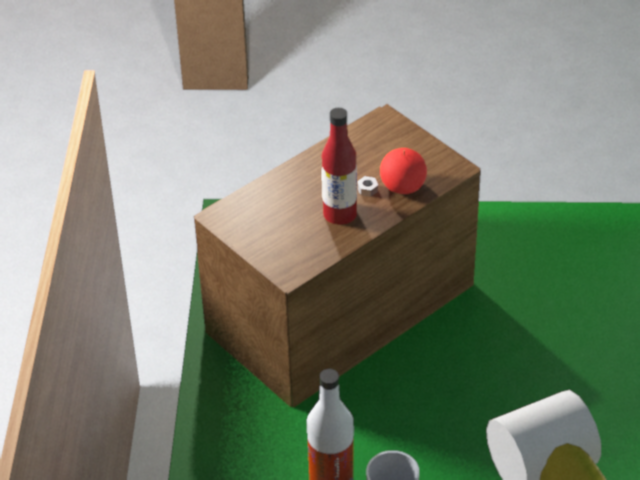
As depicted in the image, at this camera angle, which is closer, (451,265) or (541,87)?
(451,265)

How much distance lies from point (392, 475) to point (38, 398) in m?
0.617

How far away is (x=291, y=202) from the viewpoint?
9.756 feet

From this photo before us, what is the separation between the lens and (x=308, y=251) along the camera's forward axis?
2.884 metres

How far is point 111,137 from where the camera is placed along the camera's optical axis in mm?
4505

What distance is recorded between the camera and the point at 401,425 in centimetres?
298.7

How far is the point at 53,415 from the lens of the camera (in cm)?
284.7

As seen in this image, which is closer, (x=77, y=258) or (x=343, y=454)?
(x=343, y=454)

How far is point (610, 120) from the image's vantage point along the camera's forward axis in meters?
4.516

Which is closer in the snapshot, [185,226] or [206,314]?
[206,314]

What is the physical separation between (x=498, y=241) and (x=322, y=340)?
52.8 cm

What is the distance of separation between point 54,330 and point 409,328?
69.6cm

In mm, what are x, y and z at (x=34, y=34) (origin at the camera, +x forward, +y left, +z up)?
(4841, 830, 598)

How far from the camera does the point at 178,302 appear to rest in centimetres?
405.8

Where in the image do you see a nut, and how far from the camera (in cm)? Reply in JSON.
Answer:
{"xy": [369, 189], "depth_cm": 296.9}

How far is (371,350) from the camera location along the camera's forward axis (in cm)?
310.3

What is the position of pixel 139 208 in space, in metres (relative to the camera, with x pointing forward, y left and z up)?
(4.302, 0.467, 0.081)

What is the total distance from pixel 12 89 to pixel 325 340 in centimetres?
199.2
